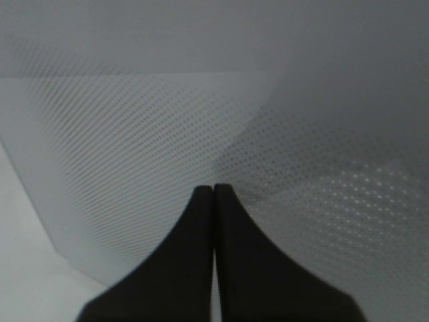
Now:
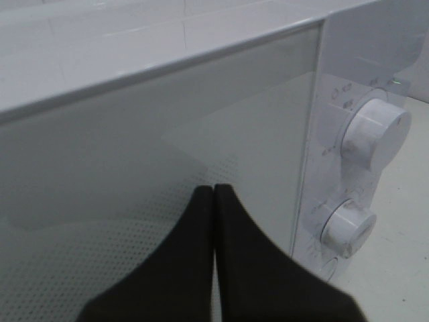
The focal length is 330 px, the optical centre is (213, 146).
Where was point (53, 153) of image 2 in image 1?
out of view
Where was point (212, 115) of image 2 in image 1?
out of view
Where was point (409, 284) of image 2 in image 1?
out of view
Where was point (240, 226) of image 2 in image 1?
on the gripper
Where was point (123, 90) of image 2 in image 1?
out of view
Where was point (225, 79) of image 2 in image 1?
out of view
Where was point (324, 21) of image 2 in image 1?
out of view
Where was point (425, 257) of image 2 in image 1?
out of view
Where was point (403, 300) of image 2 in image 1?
out of view
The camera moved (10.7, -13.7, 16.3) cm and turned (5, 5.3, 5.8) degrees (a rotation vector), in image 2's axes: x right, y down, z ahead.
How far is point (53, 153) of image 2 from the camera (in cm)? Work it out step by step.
Match in image 1: out of view, so can't triangulate
Depth by eye ≈ 8.6 cm
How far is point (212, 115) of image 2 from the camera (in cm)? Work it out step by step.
Match in image 1: out of view, so can't triangulate
Depth by eye ≈ 11.5 cm
